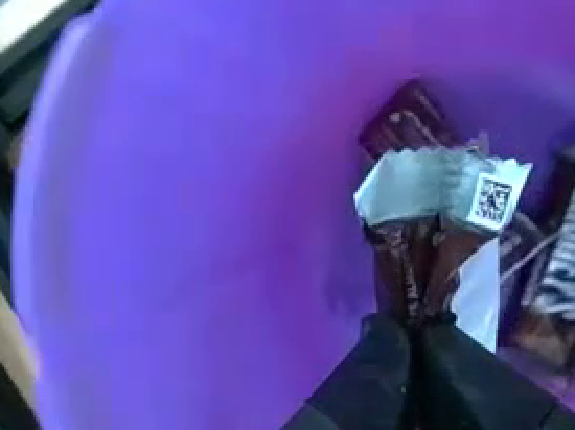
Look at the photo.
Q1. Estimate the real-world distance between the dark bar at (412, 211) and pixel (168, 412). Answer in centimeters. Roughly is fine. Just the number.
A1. 8

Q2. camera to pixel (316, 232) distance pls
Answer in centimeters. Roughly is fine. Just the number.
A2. 24

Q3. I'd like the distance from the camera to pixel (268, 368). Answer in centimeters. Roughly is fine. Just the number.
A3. 20

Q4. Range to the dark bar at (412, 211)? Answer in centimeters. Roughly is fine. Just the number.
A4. 11

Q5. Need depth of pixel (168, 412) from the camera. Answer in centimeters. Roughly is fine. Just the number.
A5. 16

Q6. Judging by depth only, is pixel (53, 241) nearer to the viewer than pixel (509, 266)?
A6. Yes.

